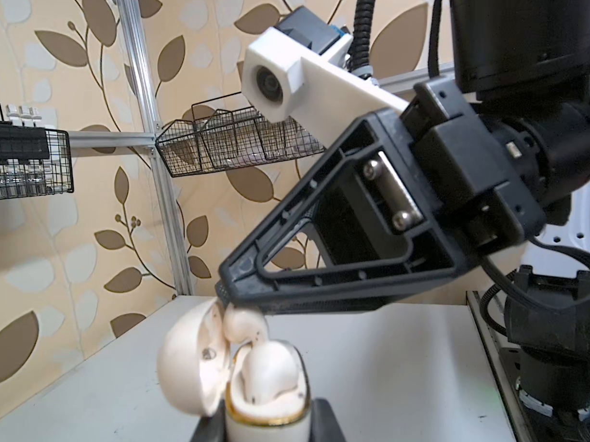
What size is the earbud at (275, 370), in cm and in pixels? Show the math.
Actual span ≈ 1.4 cm
Edges: (241, 376), (296, 367)
Span in the image = √((296 − 241)² + (376 − 367)²) = 56 px
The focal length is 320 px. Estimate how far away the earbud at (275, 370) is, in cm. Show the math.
Distance from the camera = focal length × actual span / span in the image = 320 × 1.4 / 56 = 8.0 cm
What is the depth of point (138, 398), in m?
0.509
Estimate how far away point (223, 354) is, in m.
0.095
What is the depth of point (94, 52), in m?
0.746
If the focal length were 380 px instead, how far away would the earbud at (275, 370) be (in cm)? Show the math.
Distance from the camera = focal length × actual span / span in the image = 380 × 1.4 / 56 = 9.5 cm
